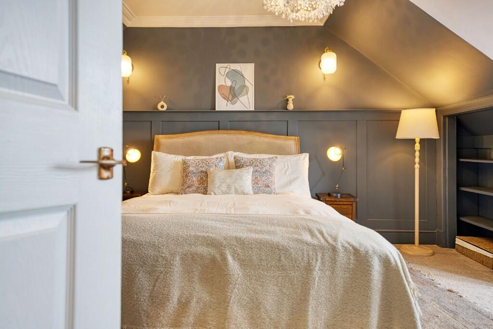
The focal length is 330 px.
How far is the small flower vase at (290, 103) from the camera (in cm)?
367.0
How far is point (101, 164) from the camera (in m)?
0.718
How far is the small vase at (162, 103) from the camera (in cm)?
372.0
